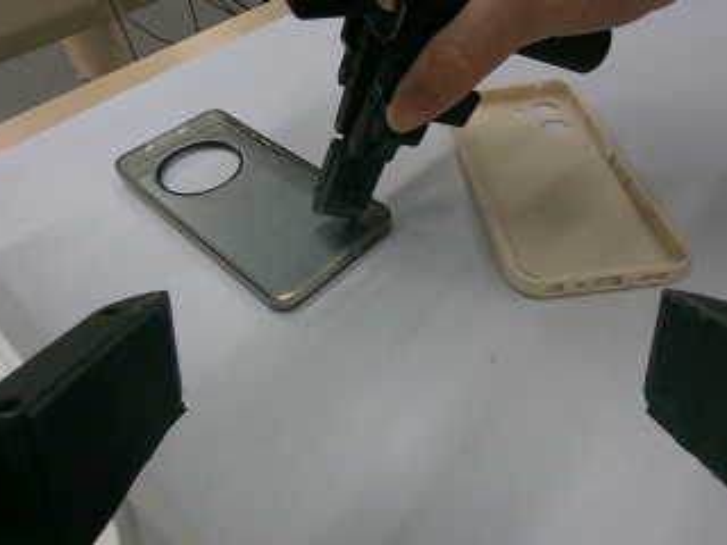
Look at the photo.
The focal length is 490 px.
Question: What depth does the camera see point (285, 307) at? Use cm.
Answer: around 23.3 centimeters

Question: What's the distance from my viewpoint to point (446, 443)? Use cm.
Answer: around 18.2 centimeters

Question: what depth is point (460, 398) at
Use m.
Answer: around 0.194 meters

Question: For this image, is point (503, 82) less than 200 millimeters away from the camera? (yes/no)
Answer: no

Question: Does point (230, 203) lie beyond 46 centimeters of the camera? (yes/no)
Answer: no

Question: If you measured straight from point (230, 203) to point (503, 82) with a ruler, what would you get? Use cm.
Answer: around 21.2 centimeters

